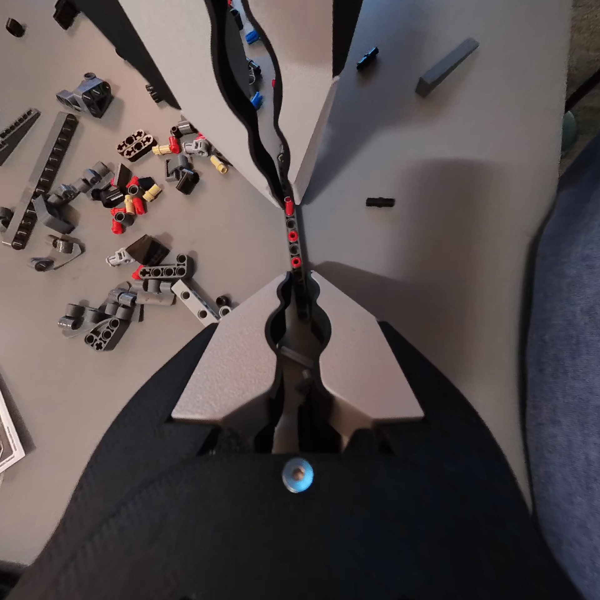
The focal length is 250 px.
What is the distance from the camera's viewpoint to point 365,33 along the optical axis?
0.170m

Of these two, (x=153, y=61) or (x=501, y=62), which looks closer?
(x=153, y=61)

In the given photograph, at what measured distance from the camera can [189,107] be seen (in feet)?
0.312

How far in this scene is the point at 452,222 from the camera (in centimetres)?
14.9

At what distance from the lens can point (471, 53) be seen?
0.161m

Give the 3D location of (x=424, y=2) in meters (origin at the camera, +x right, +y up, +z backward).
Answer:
(0.083, 0.199, -0.168)

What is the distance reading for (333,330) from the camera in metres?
0.091

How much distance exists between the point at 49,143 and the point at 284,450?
0.256 meters

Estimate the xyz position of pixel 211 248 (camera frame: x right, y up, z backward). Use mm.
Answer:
(-57, 33, -162)

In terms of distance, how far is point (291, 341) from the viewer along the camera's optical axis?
150 millimetres

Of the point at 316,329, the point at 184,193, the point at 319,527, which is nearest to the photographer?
the point at 319,527

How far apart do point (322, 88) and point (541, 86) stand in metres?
0.163

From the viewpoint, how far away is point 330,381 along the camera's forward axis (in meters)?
0.072

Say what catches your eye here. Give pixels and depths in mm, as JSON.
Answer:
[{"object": "thin black lego beam", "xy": [295, 242], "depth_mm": 150}, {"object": "small black pin", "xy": [379, 202], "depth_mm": 150}, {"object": "grey table", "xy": [422, 259], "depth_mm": 148}]

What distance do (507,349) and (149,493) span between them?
6.64 inches

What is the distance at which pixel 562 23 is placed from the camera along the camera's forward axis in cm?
15.7

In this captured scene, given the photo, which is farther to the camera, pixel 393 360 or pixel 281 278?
pixel 281 278

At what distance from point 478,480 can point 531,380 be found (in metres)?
0.109
